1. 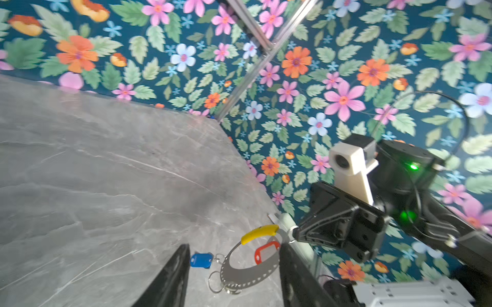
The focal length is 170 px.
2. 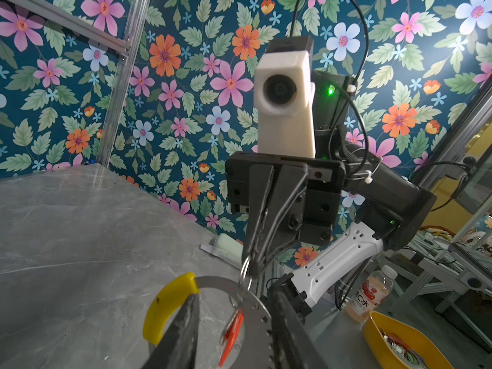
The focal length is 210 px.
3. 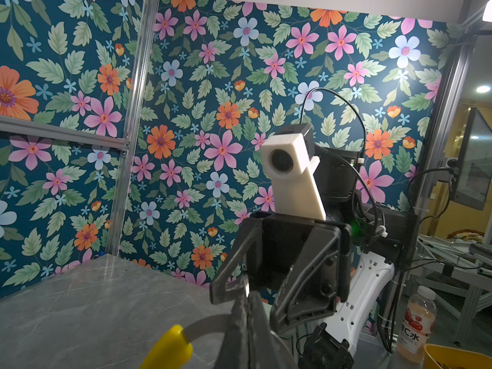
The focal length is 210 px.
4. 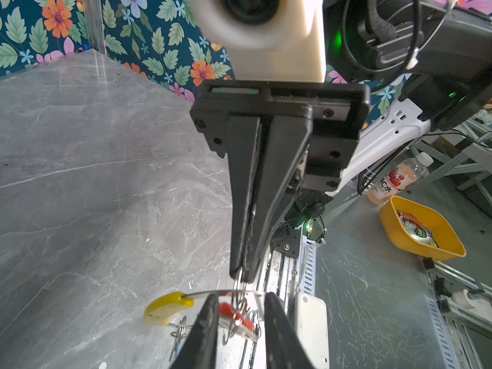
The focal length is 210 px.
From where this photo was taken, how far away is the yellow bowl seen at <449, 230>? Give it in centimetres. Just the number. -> 68.7
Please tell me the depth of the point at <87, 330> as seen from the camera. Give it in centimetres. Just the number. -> 28.6
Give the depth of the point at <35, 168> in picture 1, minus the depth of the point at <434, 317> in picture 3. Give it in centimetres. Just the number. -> -29.6
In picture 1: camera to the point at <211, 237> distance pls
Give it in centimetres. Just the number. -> 42.1
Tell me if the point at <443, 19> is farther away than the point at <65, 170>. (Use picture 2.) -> No.
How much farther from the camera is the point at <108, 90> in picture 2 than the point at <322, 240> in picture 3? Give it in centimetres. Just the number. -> 54.9
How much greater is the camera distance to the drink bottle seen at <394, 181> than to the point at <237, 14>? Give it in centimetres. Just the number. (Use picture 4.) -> 58.4
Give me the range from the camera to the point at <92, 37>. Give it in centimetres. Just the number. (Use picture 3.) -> 60.2
